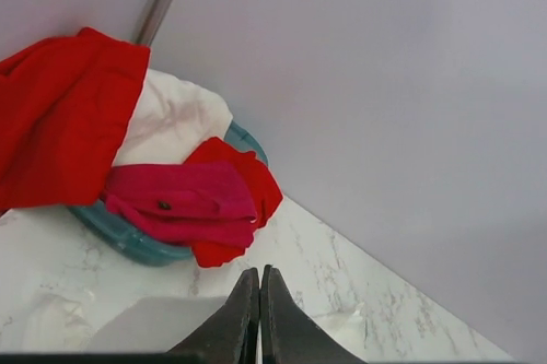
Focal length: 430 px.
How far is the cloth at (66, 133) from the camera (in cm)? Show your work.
Physical size: about 19.2 cm
Endpoints: (61, 37), (70, 204)
Size in the image = sqrt((70 - 61)^2 + (204 - 37)^2) = 167 px
Depth = focal length * physical size / size in the image = 430 * 19.2 / 167 = 49.4 cm
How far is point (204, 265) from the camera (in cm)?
54.9
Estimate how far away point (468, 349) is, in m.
0.958
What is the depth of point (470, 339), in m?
0.988
